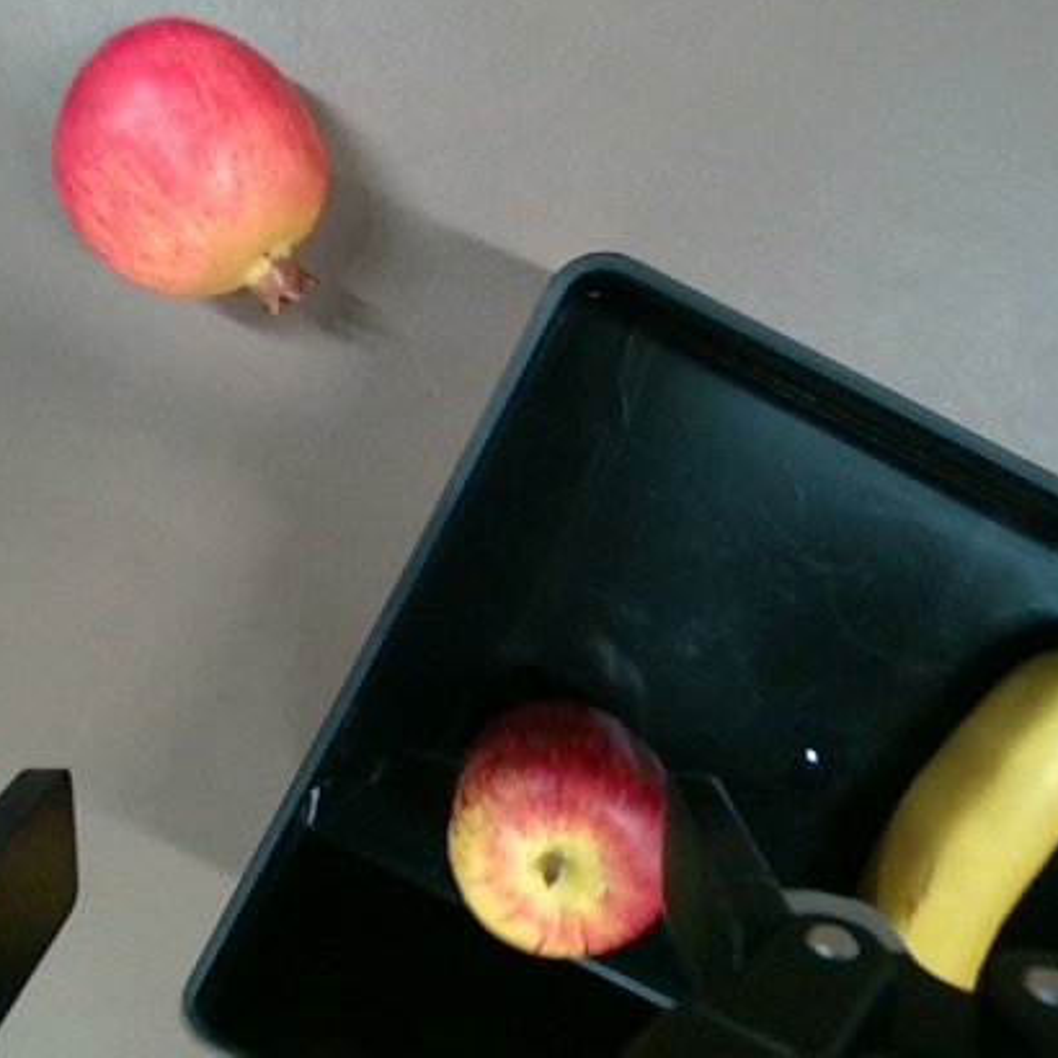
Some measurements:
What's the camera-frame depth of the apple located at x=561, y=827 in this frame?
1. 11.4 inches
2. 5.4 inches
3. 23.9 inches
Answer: 1
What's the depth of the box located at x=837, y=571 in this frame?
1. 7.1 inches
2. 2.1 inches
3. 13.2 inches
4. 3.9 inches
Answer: 3
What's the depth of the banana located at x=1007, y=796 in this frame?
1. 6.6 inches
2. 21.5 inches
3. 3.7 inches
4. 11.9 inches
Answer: 4
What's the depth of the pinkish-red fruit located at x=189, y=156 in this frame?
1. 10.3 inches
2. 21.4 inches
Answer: 1
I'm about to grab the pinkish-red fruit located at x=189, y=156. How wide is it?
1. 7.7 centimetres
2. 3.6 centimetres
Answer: 1
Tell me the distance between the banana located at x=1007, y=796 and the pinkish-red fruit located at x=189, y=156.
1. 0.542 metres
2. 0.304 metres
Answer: 2
